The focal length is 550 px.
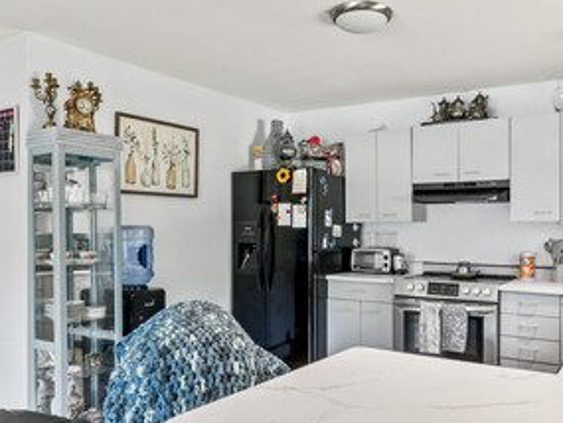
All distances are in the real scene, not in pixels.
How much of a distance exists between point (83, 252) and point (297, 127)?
2.55 metres

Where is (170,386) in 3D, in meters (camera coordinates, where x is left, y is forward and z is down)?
(0.28, 1.45, 0.46)

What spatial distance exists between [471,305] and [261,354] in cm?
235

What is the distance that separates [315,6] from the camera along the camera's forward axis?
2791 mm

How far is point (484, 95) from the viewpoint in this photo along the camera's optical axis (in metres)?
4.27

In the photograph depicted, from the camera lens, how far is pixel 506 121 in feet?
12.8

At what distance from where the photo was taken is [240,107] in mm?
4800

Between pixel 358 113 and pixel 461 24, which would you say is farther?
pixel 358 113

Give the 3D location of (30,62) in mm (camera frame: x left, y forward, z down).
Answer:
(1409, 3295, -846)

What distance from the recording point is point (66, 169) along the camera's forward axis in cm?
326

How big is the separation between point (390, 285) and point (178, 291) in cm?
158

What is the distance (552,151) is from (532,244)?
2.48 ft

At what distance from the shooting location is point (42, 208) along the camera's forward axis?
3.29 m

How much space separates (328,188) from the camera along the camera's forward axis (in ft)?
14.8

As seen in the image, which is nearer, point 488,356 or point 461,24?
point 461,24

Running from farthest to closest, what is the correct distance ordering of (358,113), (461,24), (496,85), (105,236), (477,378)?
(358,113) > (496,85) > (105,236) > (461,24) > (477,378)

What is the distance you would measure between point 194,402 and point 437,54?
2776 millimetres

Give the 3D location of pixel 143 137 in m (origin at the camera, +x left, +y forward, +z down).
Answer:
(0.94, 3.93, -0.51)

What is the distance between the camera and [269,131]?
16.8 ft

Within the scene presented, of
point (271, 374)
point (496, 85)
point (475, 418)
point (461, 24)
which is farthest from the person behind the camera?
point (496, 85)

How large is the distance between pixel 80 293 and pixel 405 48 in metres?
2.47

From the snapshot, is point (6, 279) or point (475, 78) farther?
point (475, 78)

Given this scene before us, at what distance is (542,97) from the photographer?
4.03 meters
